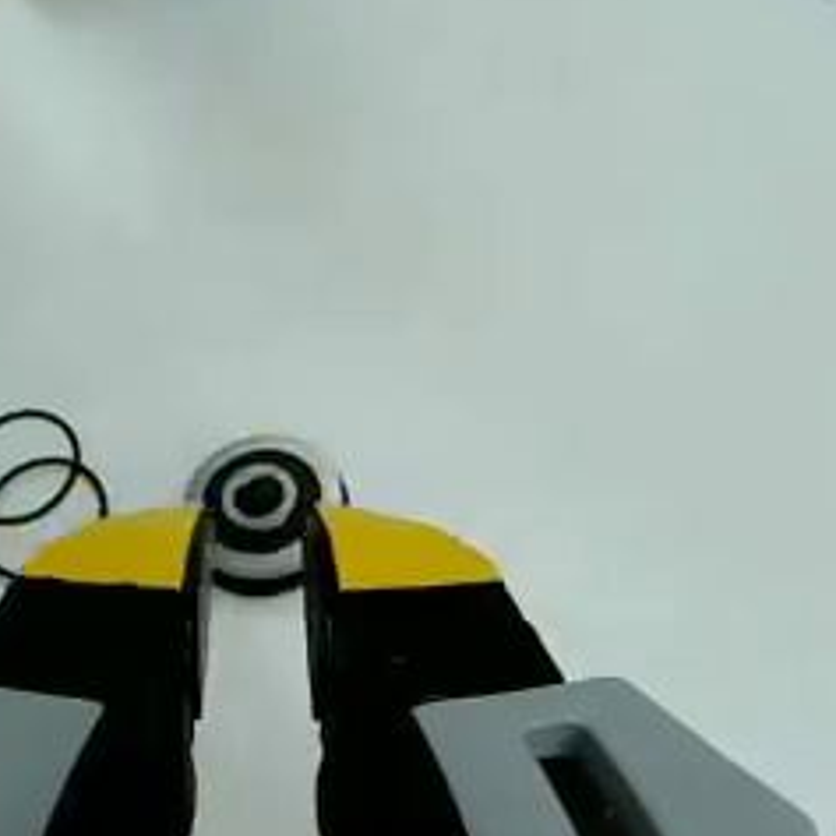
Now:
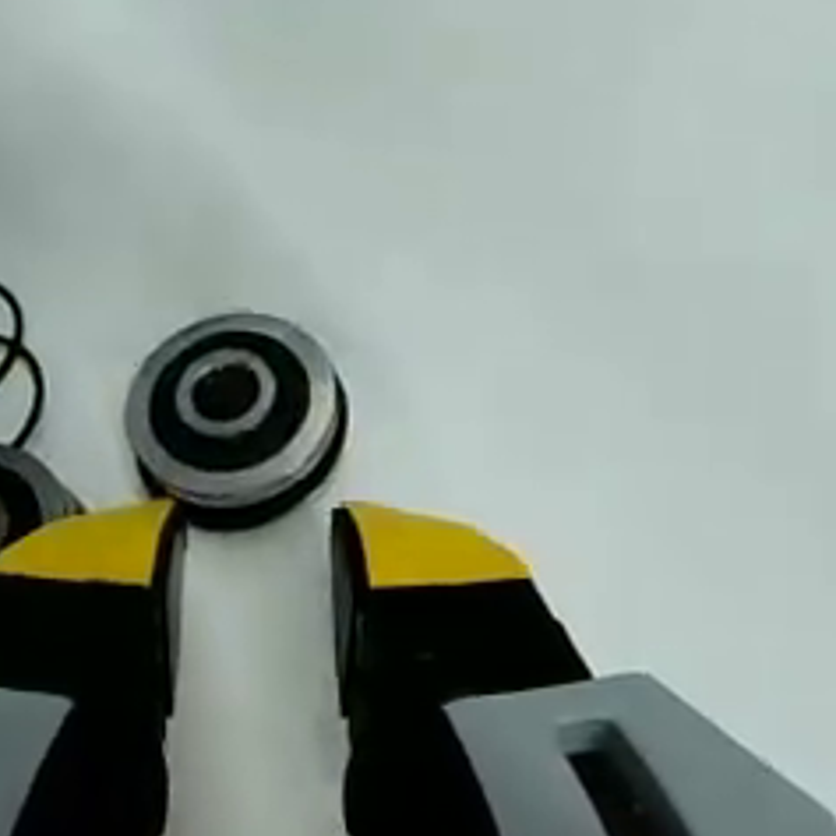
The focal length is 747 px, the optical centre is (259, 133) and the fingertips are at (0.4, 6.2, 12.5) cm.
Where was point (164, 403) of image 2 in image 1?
[212, 506]
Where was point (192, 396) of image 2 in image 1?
[234, 500]
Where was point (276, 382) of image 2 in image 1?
[297, 488]
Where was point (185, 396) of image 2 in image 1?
[228, 500]
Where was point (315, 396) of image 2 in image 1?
[325, 495]
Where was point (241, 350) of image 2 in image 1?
[270, 465]
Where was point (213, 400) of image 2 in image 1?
[250, 502]
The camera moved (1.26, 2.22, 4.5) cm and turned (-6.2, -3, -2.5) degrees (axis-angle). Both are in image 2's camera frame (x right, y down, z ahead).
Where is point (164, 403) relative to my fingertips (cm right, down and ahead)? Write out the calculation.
Match in image 1: (212, 506)
Lens distortion: large, but it mostly cancels out here
Corrected for the turn = (212, 506) rotated by (6.2, 3, 2.5) degrees = (239, 408)
Disparity in x = 239 - 164 = 75 px
Pixels from centre = 239 - 259 = -20 px
Depth = (focal length * move right - pixels from centre * move ahead) / disparity = (747 * 1.26 - (-20) * 4.5) / 75 = (941.22 - (-90)) / 75 = 1031.22 / 75 = 13.7 cm
Right of the camera ≈ -1.8 cm
Down from the camera ≈ 5.2 cm
From the fingertips = (right, down, depth) - fingertips = (-1.8, 5.2, 13.7) - (0.4, 6.2, 12.5) = (-2.2, -1.0, 1.2) cm
Between the fingers? maybe
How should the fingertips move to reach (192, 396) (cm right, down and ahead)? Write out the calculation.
Match in image 1: (234, 500)
Lens distortion: large, but it mostly cancels out here
Corrected for the turn = (234, 500) rotated by (6.2, 3, 2.5) degrees = (260, 404)
Disparity in x = 260 - 192 = 68 px
Pixels from centre = 260 - 259 = 1 px
Depth = (focal length * move right - pixels from centre * move ahead) / disparity = (747 * 1.26 - 1 * 4.5) / 68 = (941.22 - 4.5) / 68 = 936.72 / 68 = 13.8 cm
Right of the camera ≈ -1.3 cm
Down from the camera ≈ 5.1 cm
From the fingertips = (right, down, depth) - fingertips = (-1.3, 5.1, 13.8) - (0.4, 6.2, 12.5) = (-1.7, -1.1, 1.3) cm
Between the fingers? maybe
